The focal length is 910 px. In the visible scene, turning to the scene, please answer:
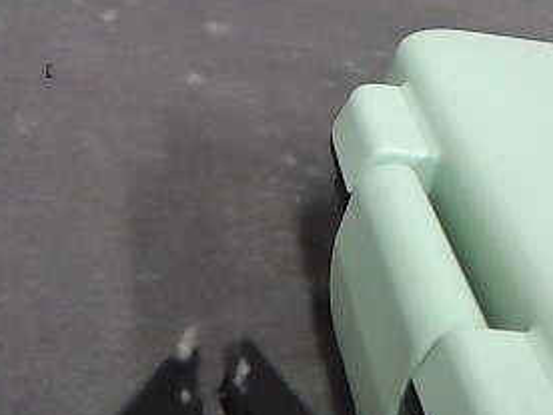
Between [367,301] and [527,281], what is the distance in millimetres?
51

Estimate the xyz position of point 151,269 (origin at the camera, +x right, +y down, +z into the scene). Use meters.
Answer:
(-0.047, 0.023, 0.338)

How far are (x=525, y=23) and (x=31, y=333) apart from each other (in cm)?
45.7

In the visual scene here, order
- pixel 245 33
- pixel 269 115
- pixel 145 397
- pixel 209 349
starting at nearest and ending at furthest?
pixel 145 397
pixel 209 349
pixel 269 115
pixel 245 33

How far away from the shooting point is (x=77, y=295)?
0.32m

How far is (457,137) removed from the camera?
288 mm

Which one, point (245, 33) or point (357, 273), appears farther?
point (245, 33)

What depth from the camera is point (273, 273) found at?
13.85 inches

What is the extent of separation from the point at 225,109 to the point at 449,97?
16.8cm

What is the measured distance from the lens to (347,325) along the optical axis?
0.29 m

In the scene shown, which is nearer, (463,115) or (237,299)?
(463,115)

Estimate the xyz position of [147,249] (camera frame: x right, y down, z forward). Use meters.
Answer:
(-0.050, 0.016, 0.347)

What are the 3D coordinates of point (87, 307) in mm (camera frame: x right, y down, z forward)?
(-66, 35, 314)

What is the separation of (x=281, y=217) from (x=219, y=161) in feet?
0.15

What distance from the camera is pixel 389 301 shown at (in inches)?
9.88

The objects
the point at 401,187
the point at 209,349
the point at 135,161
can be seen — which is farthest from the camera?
the point at 135,161

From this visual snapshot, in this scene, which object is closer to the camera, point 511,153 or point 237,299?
point 511,153

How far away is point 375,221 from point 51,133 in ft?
0.61

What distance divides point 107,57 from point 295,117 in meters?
0.11

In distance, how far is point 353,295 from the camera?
0.922 feet

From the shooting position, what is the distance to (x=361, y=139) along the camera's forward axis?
298 millimetres

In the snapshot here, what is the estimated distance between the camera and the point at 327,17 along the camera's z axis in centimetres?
58.2

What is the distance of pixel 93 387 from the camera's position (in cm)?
28.6
